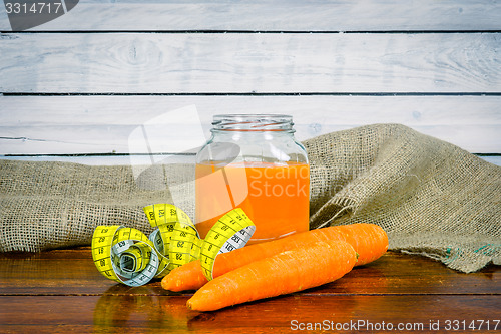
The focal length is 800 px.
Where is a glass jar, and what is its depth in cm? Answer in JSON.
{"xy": [254, 175], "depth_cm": 65.6}
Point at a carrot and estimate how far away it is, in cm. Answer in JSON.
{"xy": [249, 254], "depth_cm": 63.0}
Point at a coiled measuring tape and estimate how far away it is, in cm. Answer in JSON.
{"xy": [166, 245], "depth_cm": 65.9}
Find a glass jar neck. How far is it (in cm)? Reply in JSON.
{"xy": [253, 123], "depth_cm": 66.8}
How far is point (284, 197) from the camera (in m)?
0.657
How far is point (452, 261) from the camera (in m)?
0.686
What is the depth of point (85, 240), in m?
0.764
